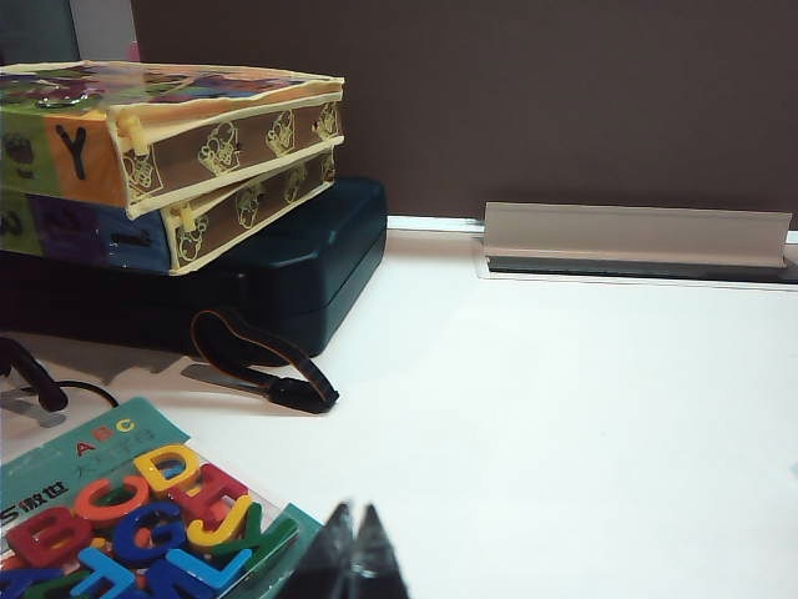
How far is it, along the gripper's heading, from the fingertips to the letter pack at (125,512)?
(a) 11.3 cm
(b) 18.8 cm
a
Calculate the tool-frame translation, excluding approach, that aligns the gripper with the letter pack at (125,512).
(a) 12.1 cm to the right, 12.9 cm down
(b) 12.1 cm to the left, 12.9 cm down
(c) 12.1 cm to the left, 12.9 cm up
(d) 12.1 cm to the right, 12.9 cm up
b
